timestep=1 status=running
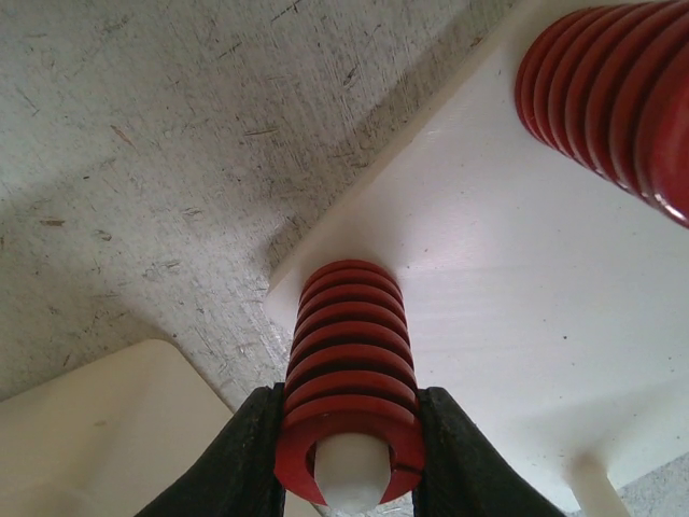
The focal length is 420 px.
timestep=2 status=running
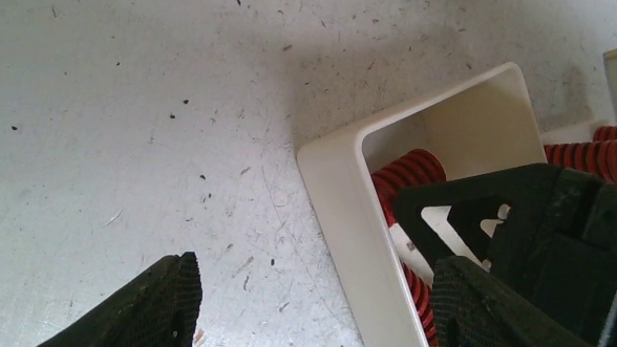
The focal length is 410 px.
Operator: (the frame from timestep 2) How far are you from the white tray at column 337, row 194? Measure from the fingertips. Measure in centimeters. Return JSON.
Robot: {"answer_cm": 9}
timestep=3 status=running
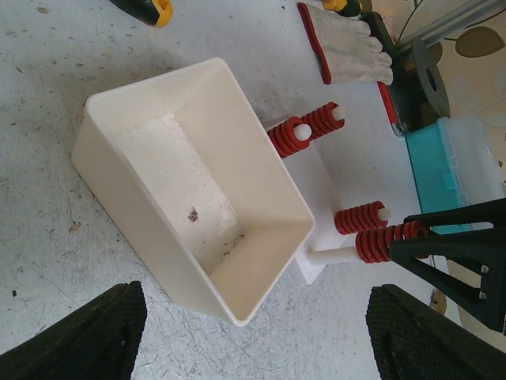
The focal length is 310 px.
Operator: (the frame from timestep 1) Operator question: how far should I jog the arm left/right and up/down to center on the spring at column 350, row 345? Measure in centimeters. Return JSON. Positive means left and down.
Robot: {"left_cm": 0, "down_cm": -2}
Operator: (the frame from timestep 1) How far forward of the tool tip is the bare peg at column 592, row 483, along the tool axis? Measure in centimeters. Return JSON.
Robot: {"answer_cm": 3}
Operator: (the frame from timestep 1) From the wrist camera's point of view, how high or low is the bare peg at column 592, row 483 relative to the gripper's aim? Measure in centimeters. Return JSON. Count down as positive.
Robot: {"down_cm": 7}
